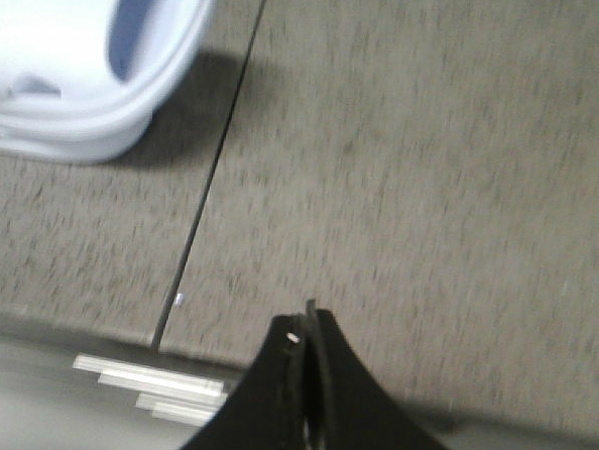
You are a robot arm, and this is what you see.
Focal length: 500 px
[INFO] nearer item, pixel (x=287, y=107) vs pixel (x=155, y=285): pixel (x=155, y=285)
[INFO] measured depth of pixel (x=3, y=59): 257 millimeters
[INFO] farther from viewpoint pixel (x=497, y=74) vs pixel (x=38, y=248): pixel (x=497, y=74)
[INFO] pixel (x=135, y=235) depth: 300 millimeters
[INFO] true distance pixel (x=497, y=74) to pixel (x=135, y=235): 276 millimeters
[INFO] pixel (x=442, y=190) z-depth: 317 millimeters
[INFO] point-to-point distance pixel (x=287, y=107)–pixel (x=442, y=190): 119 millimeters
